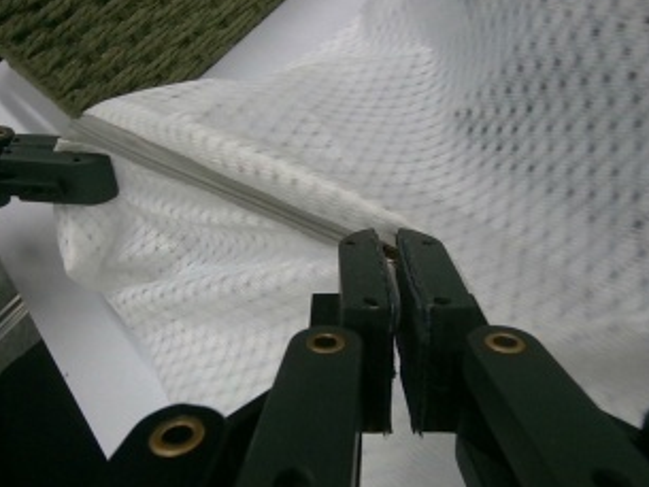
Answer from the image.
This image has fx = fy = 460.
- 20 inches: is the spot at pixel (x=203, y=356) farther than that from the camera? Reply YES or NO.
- NO
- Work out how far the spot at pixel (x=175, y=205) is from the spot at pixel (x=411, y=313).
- They're about 5.6 inches apart.
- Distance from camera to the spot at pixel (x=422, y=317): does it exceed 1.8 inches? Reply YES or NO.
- YES
